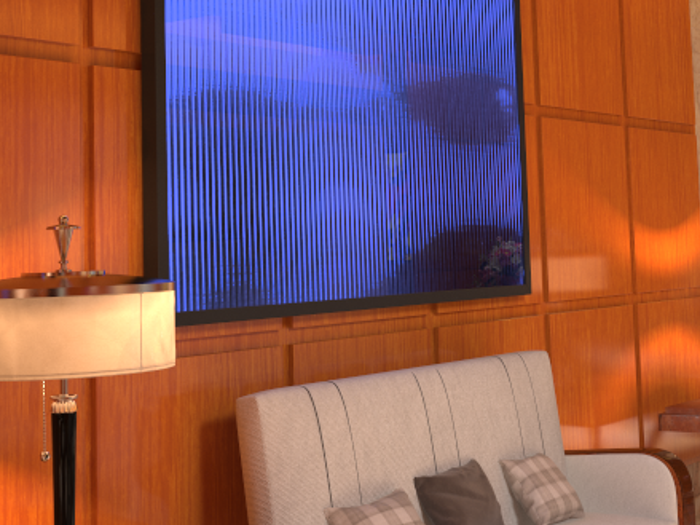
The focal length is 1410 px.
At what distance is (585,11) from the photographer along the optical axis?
6.05 m

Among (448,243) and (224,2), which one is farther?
(448,243)

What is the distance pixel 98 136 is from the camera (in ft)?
12.6

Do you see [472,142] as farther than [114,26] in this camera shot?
Yes

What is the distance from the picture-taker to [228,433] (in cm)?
422

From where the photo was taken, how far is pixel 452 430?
15.1 feet

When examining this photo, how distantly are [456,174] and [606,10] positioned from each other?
5.12 feet

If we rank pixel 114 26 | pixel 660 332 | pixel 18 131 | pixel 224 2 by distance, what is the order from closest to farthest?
pixel 18 131 < pixel 114 26 < pixel 224 2 < pixel 660 332

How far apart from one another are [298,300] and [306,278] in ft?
0.25

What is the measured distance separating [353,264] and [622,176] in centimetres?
209

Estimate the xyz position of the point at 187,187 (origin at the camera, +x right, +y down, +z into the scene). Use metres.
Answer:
(-0.46, -0.21, 4.02)

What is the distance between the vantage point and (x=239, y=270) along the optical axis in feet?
13.7

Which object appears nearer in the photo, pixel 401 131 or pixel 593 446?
pixel 401 131

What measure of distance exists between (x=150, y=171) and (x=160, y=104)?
19 centimetres

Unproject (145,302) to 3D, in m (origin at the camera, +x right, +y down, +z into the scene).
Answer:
(-0.40, 0.08, 2.85)

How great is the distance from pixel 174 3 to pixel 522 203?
1953 mm

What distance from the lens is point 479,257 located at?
522cm

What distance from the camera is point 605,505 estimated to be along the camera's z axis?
508 cm

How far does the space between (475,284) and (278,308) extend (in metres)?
1.11

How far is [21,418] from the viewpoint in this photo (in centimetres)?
363

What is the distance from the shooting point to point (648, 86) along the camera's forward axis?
6.52m

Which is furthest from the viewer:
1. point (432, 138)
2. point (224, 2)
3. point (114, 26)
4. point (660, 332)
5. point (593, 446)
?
point (660, 332)

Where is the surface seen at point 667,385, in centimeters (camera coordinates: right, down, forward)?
(147, 57, 657)
